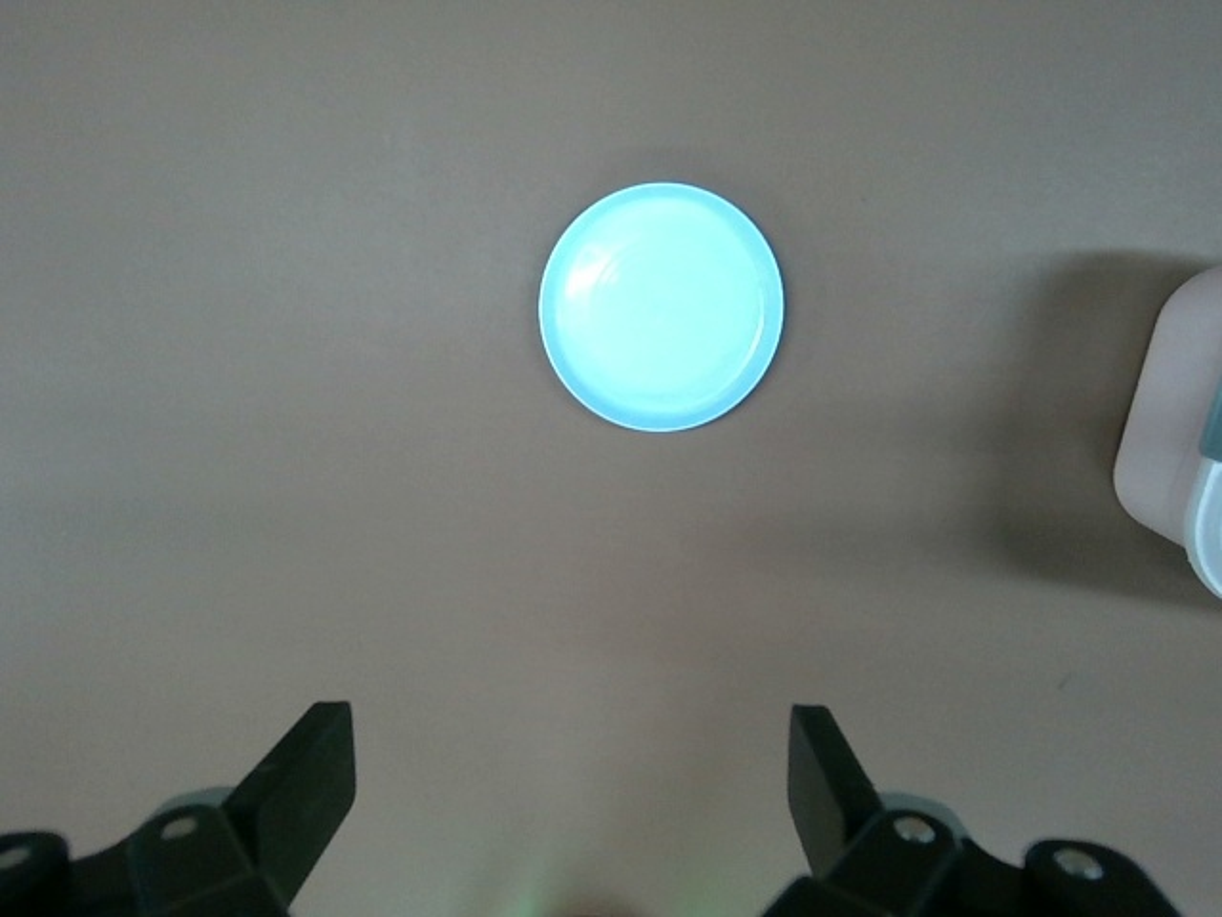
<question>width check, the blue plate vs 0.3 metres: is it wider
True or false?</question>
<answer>false</answer>
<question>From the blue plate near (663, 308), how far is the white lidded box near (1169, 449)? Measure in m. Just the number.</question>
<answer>0.357</answer>
